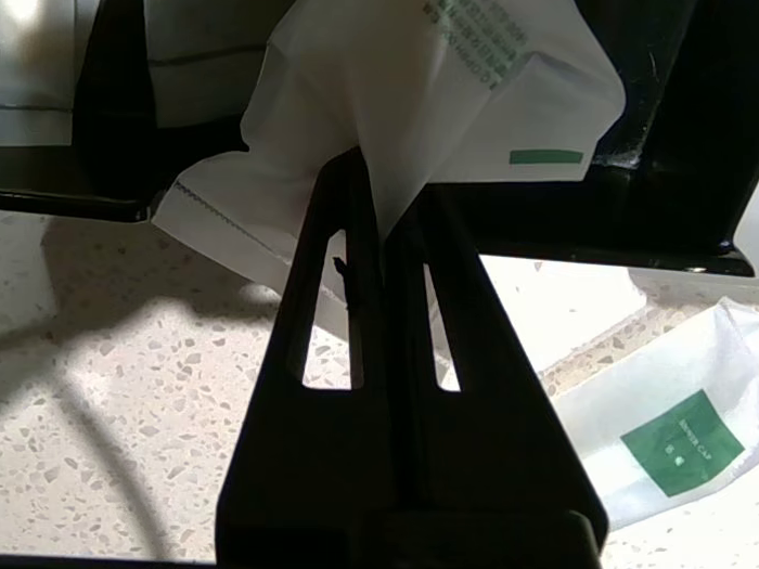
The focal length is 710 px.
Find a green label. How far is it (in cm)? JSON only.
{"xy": [681, 445], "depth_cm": 21.3}
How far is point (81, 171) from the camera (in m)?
0.146
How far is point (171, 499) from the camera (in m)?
0.250
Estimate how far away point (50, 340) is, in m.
0.219
